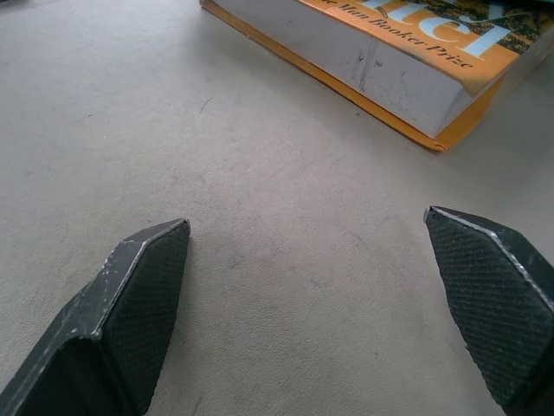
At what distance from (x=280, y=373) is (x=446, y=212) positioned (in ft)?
0.198

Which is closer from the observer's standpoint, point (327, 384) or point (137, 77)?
point (327, 384)

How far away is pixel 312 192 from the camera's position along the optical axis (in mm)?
122

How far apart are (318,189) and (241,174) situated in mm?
28

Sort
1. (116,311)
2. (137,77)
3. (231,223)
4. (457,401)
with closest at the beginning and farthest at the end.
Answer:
(116,311)
(457,401)
(231,223)
(137,77)

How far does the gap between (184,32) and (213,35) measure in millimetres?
17

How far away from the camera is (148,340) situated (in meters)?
0.069

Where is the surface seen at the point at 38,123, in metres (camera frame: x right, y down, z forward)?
(-0.096, -0.034, 0.135)

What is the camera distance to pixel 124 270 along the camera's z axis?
6.7 centimetres

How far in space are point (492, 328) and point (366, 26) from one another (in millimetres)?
119

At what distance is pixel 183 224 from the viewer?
3.60 inches

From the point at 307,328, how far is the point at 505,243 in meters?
0.052

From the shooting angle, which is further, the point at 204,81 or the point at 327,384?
the point at 204,81

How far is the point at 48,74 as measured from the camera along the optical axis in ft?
0.515

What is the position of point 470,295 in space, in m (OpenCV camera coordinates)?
(0.044, 0.020, 0.078)

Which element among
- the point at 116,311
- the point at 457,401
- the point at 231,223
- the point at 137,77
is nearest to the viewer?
the point at 116,311

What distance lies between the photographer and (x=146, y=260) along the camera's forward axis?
0.238 feet

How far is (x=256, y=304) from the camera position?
0.096 metres

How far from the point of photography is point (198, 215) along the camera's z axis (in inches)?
4.43

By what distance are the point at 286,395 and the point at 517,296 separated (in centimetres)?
5.5

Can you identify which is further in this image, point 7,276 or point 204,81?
point 204,81

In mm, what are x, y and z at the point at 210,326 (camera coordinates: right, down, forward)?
(-18, 31, 91)

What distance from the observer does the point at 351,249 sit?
109mm
